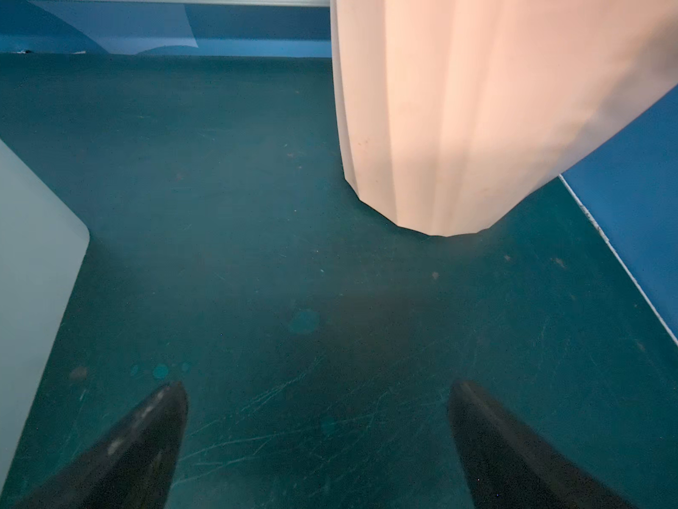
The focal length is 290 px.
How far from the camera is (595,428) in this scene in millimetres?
176

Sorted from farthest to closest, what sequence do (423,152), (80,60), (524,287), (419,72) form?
(80,60)
(524,287)
(423,152)
(419,72)

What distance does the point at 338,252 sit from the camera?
8.31 inches

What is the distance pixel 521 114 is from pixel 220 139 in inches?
9.39

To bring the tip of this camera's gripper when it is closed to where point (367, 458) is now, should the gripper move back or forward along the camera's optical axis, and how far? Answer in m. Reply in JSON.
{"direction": "forward", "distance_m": 0.055}

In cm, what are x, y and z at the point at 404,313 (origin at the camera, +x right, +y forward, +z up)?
(4.2, 19.4, -3.5)

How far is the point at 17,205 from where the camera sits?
130 mm

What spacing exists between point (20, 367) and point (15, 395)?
12 millimetres

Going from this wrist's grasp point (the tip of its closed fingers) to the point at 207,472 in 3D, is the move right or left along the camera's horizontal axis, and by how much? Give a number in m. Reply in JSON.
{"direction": "left", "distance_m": 0.056}

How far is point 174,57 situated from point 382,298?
0.374 meters

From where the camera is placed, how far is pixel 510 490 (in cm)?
7.9

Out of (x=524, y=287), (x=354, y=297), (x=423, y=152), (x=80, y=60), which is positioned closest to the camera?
(x=423, y=152)

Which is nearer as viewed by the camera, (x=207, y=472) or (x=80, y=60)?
(x=207, y=472)

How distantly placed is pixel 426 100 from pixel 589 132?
2.80 inches

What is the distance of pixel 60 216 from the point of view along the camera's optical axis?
163 mm

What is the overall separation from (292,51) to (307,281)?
0.311 meters

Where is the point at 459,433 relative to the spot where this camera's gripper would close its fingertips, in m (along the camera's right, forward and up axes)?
(0.048, 0.003, -0.007)

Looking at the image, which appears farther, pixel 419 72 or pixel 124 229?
pixel 124 229

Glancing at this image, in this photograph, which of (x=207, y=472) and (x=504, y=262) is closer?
(x=207, y=472)

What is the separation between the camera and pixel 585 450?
0.556 feet

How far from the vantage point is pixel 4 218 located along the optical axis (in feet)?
0.400

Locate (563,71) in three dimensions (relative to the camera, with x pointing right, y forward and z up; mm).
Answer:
(80, 109, 62)

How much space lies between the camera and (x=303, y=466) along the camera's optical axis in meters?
0.145

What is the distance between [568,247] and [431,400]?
16.9 centimetres

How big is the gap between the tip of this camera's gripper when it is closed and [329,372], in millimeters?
75

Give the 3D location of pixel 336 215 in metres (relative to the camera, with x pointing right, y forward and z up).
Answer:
(-0.003, 0.228, 0.030)

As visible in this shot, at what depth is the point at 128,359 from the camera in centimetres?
15.6
